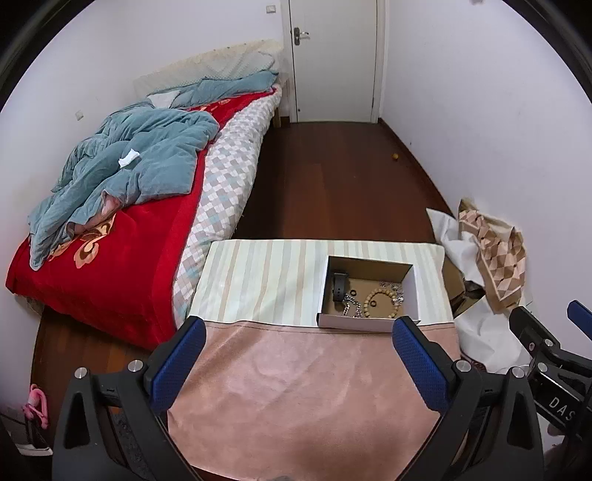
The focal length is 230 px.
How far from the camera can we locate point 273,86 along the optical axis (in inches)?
58.07

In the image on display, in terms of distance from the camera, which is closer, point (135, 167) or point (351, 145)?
point (135, 167)

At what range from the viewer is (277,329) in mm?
412

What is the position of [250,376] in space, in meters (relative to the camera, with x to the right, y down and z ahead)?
(-0.085, 0.224, 0.357)

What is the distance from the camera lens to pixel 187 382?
0.339 m

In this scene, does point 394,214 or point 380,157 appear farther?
point 380,157

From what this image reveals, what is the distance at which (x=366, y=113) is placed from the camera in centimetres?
198.3

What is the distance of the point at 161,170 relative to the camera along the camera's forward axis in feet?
1.931

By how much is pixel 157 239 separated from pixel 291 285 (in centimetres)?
35.5

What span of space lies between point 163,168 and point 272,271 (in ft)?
1.604

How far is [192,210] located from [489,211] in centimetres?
119.3

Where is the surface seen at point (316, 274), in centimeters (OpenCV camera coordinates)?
(3.9, 4.9, 48.2)

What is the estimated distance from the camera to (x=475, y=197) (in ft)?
2.810

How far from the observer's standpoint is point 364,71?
1598 millimetres

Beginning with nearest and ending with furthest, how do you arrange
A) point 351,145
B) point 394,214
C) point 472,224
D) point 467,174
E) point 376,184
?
point 472,224 < point 467,174 < point 394,214 < point 376,184 < point 351,145

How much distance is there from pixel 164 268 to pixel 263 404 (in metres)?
0.348

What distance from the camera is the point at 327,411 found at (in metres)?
0.313
